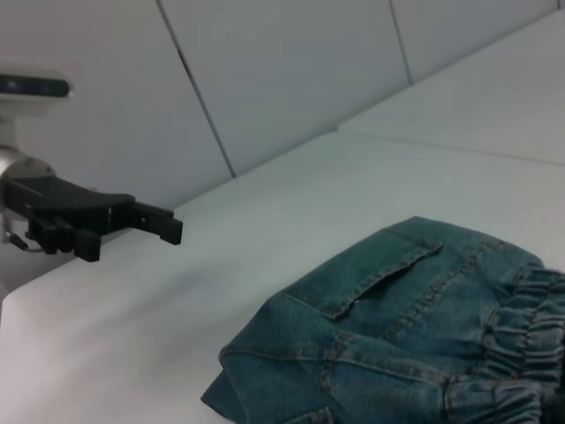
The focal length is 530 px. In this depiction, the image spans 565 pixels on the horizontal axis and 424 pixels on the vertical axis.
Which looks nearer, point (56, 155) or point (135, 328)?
point (135, 328)

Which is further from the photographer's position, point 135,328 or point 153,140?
point 153,140

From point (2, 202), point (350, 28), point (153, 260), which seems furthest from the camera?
point (350, 28)

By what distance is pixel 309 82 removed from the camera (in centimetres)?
89.8

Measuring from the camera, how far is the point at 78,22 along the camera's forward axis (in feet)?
2.387

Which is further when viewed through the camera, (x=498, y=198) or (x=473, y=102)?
(x=473, y=102)

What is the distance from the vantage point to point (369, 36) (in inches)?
35.90

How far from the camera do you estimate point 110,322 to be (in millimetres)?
591

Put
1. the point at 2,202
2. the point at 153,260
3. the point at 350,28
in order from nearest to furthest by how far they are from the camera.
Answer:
the point at 2,202 → the point at 153,260 → the point at 350,28

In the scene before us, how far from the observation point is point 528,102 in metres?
0.706

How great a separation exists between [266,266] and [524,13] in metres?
0.791

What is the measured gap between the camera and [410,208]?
1.865 ft

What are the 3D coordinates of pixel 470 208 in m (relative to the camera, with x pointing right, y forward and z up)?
(0.177, 0.520, 0.005)

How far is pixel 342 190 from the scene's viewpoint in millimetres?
682

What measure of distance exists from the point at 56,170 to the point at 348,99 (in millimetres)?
488

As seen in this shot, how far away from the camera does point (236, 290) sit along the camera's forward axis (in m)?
0.547

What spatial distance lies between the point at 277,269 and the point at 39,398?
0.254m

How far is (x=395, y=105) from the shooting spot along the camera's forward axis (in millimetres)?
923

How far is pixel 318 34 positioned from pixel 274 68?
9.1cm

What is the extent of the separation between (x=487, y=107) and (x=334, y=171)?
23.0 cm

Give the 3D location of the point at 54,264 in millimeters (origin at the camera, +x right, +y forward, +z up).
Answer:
(-362, 833, -79)

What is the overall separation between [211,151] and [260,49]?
0.179 metres

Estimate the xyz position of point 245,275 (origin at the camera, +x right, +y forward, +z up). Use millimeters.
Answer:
(-45, 569, -66)
